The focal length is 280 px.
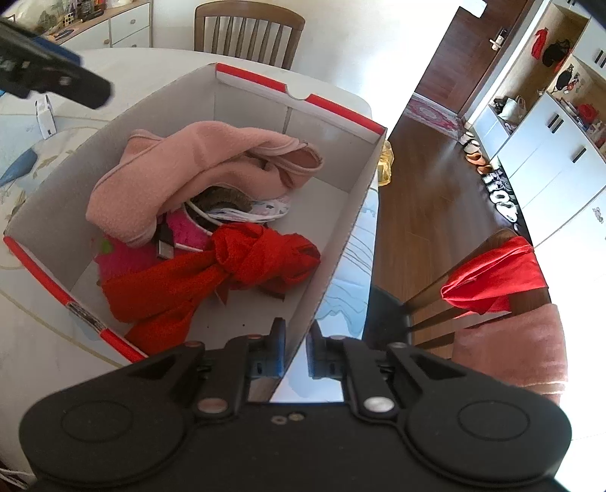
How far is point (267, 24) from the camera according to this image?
0.841 metres

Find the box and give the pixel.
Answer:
[333,242]

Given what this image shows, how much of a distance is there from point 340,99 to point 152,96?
370mm

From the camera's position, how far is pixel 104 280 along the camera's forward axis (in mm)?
165

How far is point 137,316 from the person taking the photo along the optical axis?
15.8 centimetres

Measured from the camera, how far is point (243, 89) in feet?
0.892

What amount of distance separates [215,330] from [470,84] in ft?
10.682

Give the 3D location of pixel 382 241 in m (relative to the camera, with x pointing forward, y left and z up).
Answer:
(1.328, -0.409, 0.081)

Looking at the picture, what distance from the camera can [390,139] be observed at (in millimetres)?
1834

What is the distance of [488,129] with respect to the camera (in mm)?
2037

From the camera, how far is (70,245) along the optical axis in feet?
0.614

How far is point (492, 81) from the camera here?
1879mm

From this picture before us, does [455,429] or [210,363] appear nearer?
[455,429]

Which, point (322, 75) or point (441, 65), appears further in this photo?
point (441, 65)

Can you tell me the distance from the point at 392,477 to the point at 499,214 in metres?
2.344

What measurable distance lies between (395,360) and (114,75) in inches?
25.64

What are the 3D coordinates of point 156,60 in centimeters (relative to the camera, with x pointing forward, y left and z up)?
(43.8, 30.3, 42.5)

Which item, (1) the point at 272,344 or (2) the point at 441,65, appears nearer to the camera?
(1) the point at 272,344
